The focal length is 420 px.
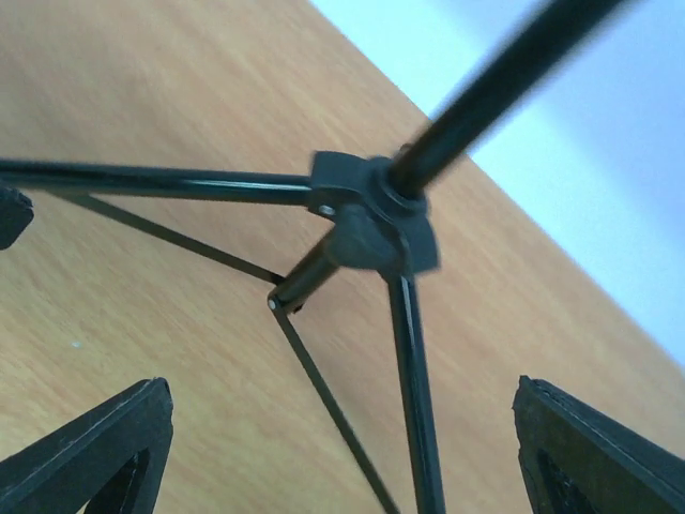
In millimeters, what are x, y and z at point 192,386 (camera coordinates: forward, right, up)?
(252, -89, -79)

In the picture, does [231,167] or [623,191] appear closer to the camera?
[231,167]

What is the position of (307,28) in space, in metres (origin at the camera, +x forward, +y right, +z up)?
(0.532, -0.040, 0.287)

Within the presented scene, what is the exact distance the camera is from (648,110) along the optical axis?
45.8cm

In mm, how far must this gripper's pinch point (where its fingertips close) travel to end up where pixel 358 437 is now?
217

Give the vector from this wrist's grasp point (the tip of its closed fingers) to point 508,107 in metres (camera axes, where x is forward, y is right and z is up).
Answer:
(0.039, 0.054, 0.081)

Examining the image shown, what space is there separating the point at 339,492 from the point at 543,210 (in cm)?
46.6

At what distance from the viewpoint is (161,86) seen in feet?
1.171

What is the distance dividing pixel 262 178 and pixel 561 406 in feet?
0.446

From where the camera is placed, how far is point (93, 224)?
27.0 cm

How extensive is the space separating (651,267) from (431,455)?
1.751 feet

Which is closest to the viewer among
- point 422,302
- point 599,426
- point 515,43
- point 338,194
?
point 599,426

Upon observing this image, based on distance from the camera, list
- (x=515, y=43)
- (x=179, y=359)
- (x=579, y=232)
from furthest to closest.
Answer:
(x=579, y=232) → (x=179, y=359) → (x=515, y=43)

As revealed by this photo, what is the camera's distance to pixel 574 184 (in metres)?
0.538

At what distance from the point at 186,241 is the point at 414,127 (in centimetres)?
35.7

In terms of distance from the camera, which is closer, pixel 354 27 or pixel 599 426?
pixel 599 426

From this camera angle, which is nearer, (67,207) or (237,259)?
(67,207)

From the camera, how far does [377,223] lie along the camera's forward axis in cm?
16.3

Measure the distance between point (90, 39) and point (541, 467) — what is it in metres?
0.419

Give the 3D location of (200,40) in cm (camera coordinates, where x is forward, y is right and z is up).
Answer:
(41.3, -13.7, 21.1)

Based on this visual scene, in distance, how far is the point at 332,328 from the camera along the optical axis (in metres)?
0.325

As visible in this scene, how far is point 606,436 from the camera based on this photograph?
65 millimetres

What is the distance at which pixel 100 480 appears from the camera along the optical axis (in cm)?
6.9

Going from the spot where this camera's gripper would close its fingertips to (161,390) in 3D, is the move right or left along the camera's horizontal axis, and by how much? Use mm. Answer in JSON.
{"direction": "left", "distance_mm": 39}

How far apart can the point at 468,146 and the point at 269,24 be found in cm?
43.2

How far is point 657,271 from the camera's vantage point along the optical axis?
0.546m

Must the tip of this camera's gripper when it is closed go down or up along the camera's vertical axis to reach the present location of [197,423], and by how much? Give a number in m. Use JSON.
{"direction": "down", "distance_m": 0.065}
